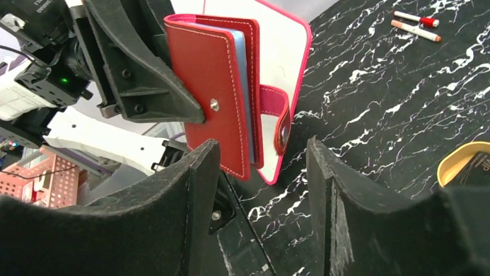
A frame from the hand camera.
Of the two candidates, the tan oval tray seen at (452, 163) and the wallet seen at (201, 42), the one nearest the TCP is the wallet.
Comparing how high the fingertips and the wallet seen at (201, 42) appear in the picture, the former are lower.
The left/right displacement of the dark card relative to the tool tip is 30.3 cm right.
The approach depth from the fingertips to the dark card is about 12.2 cm.
